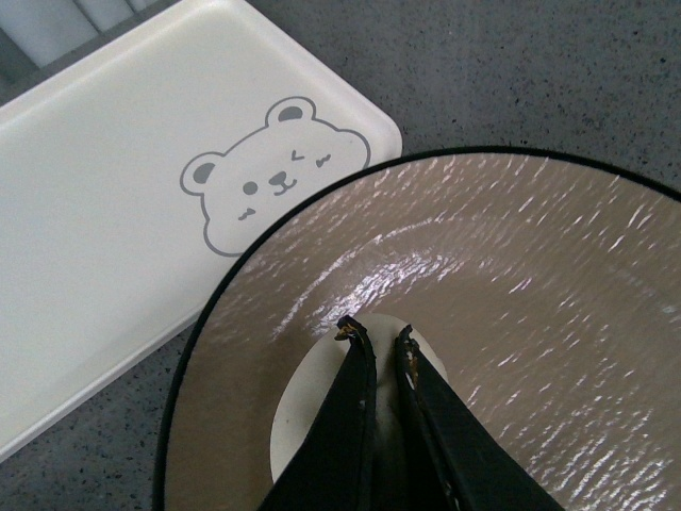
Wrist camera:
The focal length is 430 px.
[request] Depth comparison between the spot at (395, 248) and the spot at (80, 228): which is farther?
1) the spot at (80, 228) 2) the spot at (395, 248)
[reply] 1)
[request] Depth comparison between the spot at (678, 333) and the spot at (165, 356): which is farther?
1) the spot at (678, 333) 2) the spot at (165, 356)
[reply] 2)
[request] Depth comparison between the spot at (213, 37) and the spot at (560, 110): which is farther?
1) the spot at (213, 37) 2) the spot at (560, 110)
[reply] 1)
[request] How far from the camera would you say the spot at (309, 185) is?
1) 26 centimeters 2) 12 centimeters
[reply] 1)
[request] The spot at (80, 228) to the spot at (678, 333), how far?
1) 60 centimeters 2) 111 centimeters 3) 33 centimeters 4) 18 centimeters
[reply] 3)
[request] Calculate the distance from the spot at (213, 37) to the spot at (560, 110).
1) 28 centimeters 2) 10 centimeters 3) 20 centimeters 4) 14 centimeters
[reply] 1)
